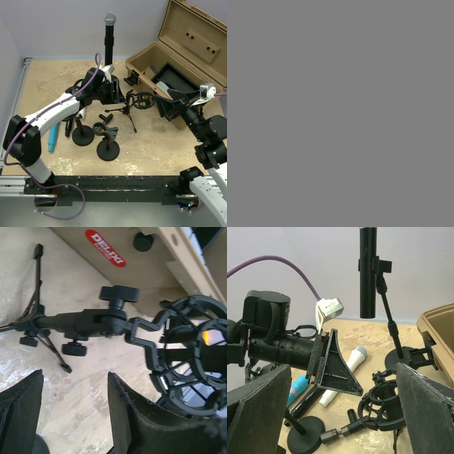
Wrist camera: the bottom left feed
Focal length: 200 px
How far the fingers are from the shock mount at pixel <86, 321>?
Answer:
4.0 cm
